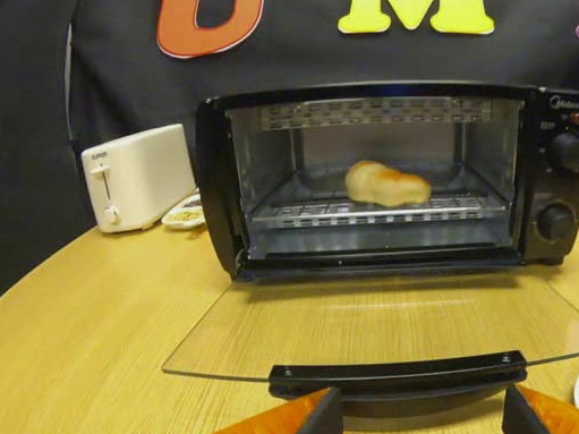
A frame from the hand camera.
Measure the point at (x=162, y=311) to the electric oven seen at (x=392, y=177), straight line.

about 25.6 centimeters

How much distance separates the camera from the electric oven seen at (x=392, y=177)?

about 30.6 centimeters

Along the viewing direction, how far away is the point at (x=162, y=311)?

about 32.5 centimeters

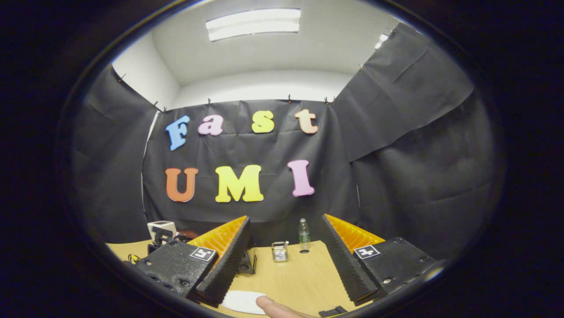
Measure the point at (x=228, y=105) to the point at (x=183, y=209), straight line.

about 113.9 centimeters

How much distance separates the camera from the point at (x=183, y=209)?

about 80.1 centimeters

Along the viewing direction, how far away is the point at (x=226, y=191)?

about 95.5 centimeters

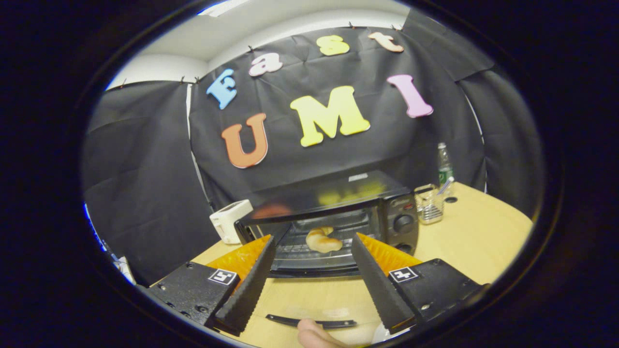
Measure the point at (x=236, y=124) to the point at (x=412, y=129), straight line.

about 94.4 centimeters

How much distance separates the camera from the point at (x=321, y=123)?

about 72.8 centimeters

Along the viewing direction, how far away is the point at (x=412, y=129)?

about 62.7 centimeters

